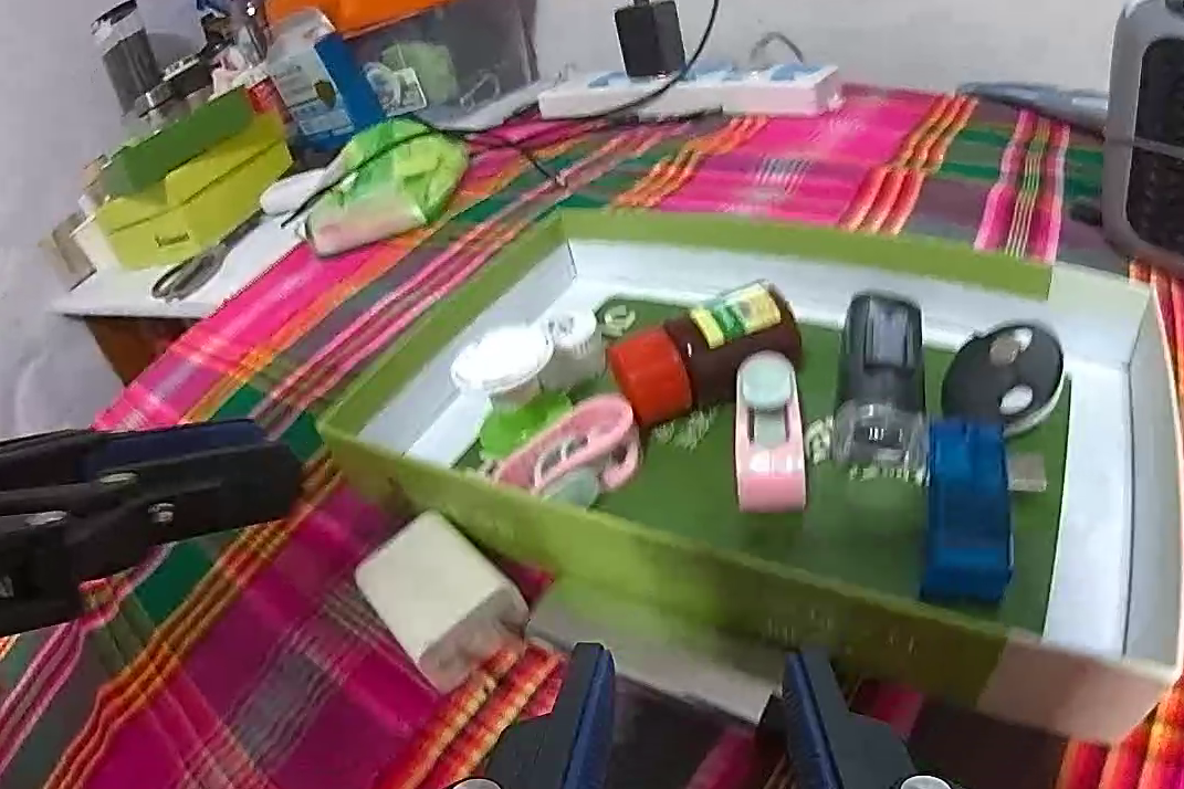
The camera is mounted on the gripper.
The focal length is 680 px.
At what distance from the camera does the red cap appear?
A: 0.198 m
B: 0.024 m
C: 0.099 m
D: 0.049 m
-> A
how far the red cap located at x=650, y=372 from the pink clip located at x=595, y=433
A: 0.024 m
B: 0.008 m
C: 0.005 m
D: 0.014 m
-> A
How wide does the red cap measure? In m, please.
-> 0.020 m
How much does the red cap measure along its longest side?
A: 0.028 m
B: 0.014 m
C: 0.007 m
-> A
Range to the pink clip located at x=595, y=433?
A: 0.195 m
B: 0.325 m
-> A
